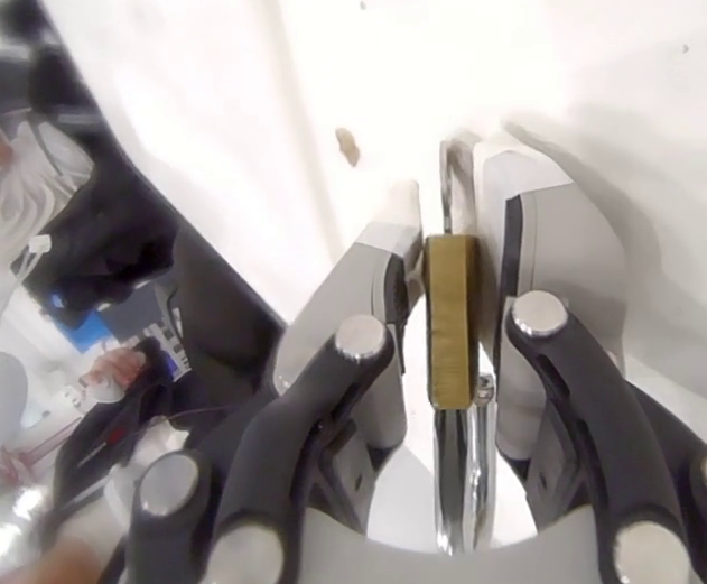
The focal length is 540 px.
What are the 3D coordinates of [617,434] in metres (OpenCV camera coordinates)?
(0.033, 0.019, 0.067)

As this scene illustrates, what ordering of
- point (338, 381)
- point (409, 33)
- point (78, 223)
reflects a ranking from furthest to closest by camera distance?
1. point (78, 223)
2. point (409, 33)
3. point (338, 381)

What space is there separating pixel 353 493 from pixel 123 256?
1.796 meters

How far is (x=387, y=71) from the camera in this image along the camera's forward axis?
121mm

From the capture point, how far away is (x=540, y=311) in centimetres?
8.2

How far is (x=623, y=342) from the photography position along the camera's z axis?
113 millimetres

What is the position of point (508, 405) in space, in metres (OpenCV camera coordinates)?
(0.025, 0.018, 0.087)

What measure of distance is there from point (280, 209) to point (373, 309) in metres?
0.161

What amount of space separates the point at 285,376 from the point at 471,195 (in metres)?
0.058

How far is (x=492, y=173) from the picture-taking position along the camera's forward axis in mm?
99

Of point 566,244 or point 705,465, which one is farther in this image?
point 566,244

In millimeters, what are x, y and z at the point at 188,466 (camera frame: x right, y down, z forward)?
(-21, 23, 80)

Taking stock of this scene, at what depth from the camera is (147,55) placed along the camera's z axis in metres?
0.271

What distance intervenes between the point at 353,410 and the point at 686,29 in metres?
0.070

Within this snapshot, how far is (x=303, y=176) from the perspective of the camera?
20.3 centimetres

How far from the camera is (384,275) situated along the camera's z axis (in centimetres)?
10.4

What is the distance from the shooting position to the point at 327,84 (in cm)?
14.8

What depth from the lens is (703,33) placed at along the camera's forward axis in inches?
2.26

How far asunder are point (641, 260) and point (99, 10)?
31.2cm

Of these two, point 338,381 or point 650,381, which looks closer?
point 338,381

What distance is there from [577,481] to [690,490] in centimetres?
1.5

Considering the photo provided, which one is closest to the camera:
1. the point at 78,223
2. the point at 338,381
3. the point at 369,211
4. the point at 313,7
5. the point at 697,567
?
the point at 697,567

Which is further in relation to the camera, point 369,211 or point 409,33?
point 369,211
